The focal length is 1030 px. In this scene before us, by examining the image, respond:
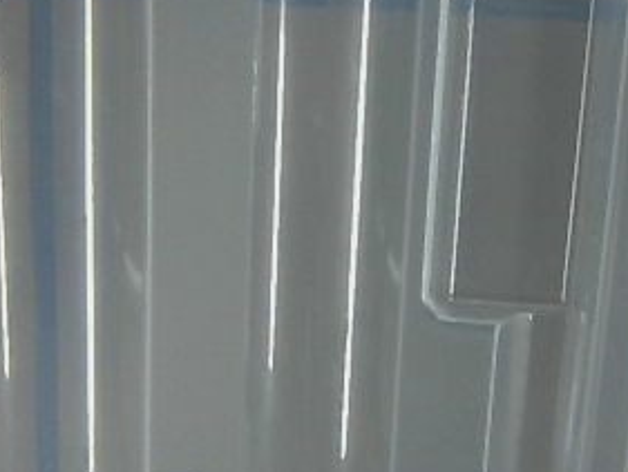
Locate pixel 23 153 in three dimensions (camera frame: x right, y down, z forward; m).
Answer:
(-0.119, -0.035, 0.445)

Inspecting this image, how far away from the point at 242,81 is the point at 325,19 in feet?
0.141

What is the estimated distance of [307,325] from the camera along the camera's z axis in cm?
46.2

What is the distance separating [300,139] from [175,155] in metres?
0.052

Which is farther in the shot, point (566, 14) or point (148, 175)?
point (148, 175)

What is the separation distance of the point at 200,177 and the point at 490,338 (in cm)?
14.4

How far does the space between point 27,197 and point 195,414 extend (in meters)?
0.120

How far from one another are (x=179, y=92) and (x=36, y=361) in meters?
0.136

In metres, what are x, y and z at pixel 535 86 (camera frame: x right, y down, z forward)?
(0.091, -0.062, 0.418)

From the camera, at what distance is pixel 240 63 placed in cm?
42.6

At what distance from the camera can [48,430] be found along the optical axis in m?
0.487

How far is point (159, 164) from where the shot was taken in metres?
0.442

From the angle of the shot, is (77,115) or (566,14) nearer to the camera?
(566,14)

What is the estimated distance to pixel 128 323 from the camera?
1.536 feet

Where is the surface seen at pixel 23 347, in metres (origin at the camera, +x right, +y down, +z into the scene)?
(-0.124, 0.047, 0.475)

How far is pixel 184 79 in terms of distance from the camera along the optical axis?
0.430 m

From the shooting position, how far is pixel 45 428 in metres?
0.487

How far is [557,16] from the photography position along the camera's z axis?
0.408m

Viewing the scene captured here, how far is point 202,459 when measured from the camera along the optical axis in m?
0.487

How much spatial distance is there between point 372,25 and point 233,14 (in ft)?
0.184
